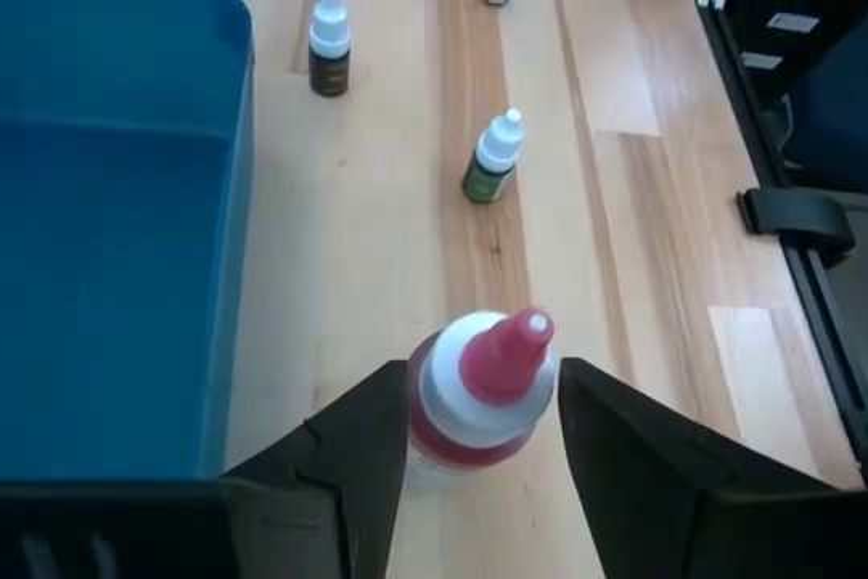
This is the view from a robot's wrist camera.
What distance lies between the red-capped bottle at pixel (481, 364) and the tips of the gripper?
Around 1.2cm, I'd say.
